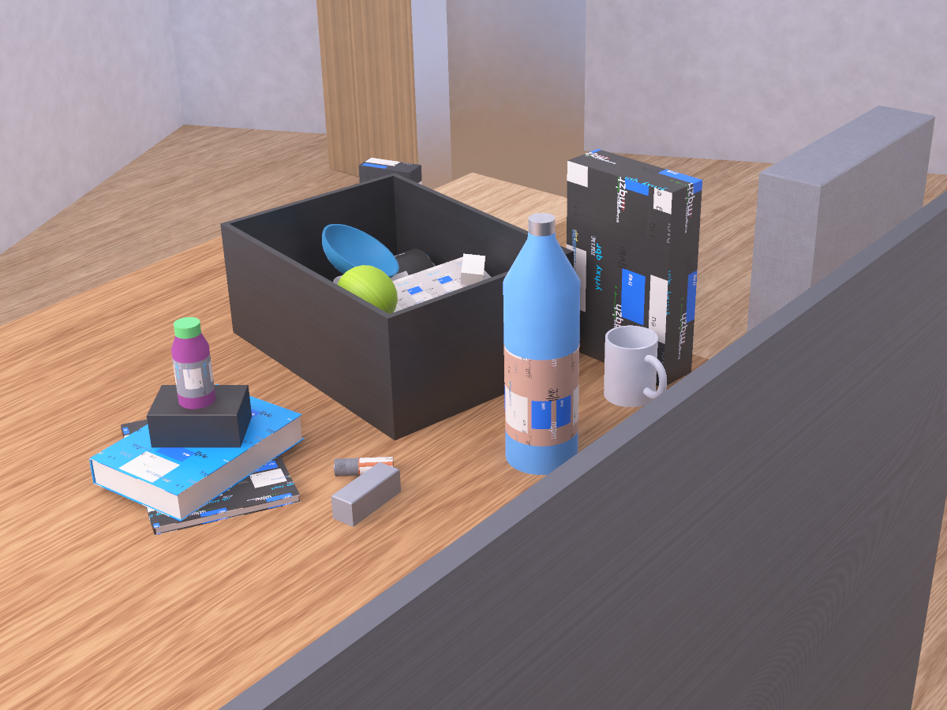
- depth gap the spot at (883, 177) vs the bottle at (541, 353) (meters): 1.83
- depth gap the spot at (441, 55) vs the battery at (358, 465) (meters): 2.14
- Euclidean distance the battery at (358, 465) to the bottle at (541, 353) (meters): 0.26
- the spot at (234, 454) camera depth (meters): 1.59
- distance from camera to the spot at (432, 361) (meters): 1.69
